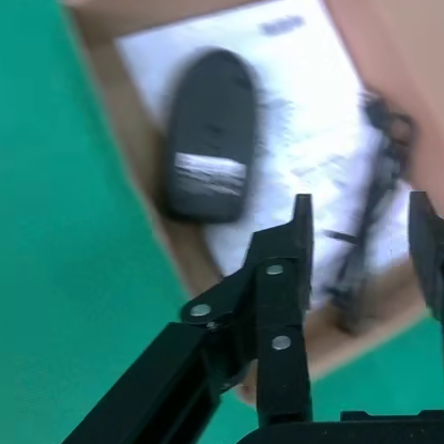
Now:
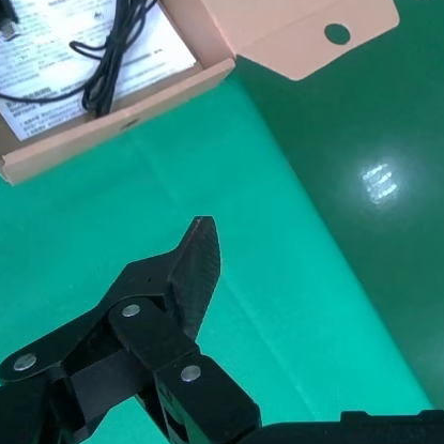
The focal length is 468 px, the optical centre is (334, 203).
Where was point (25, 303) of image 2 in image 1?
out of view
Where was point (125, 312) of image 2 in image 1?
on the gripper
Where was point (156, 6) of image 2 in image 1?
[401, 175]
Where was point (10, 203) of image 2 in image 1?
[233, 416]
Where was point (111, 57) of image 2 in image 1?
[355, 241]
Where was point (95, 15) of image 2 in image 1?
[338, 185]
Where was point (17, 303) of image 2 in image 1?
out of view
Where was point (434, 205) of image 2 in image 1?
out of view
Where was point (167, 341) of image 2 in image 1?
on the gripper
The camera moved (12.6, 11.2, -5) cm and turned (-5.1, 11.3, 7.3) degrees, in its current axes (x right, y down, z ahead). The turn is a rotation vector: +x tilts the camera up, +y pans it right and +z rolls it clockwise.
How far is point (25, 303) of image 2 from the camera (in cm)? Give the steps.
In image 1: out of view, so can't triangulate
Depth ≈ 31.4 cm
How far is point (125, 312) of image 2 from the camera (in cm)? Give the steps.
In image 1: it moves with the camera, so can't triangulate
Depth ≈ 9.8 cm
